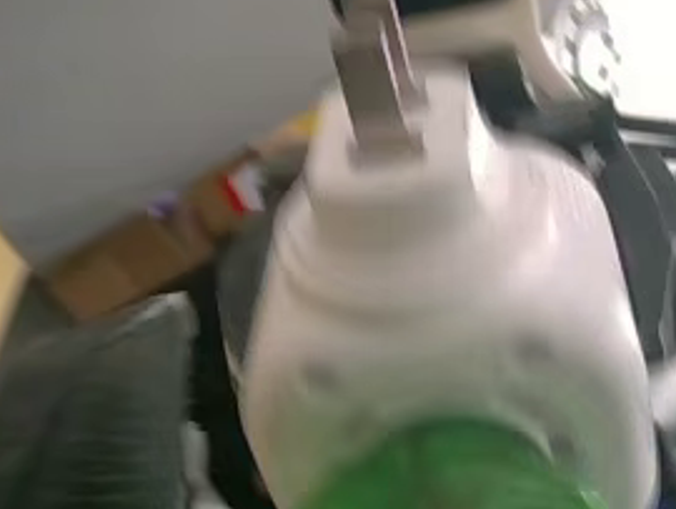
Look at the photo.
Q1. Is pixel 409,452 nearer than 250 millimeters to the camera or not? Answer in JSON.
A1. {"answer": true}

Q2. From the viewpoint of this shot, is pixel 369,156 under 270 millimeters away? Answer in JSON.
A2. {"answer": true}

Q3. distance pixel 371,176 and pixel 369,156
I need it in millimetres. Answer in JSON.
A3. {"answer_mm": 4}

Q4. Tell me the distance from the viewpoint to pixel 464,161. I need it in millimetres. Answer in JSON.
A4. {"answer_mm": 105}

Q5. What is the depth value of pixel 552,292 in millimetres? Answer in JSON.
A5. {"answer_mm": 105}

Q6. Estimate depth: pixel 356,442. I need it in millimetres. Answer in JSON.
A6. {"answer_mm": 108}

